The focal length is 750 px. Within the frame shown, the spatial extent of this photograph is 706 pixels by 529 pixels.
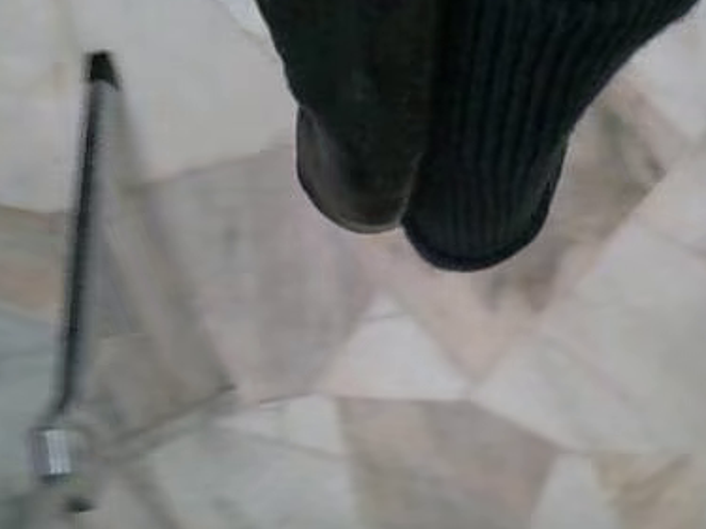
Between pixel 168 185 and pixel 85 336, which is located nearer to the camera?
pixel 85 336

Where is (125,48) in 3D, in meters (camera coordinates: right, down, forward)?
(-0.209, -0.200, 0.709)

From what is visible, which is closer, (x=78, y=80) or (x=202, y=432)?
(x=78, y=80)

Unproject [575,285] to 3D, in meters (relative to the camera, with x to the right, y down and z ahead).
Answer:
(0.243, 0.022, 0.810)

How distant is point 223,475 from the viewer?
3.230 ft

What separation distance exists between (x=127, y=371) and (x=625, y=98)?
0.631 meters

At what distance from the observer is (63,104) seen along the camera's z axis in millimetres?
751

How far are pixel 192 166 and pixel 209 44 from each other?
0.129m

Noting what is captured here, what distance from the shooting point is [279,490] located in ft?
3.253

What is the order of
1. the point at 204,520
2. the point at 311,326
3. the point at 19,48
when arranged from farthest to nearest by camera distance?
the point at 204,520
the point at 311,326
the point at 19,48

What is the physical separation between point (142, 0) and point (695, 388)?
28.60 inches

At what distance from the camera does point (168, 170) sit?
0.774 metres

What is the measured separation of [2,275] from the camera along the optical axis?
86.4 cm

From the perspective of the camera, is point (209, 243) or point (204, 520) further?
point (204, 520)

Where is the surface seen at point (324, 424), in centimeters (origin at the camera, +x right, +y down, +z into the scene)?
(-3.3, 19.5, 93.0)

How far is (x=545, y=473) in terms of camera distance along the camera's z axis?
0.947 m

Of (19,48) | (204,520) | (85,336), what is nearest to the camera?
(85,336)

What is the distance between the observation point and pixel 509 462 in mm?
941

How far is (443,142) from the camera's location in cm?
6.8

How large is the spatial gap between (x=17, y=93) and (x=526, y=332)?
581 mm

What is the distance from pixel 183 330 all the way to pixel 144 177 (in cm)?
18.7

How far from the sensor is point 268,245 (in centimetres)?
81.2

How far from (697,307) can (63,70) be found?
0.700m
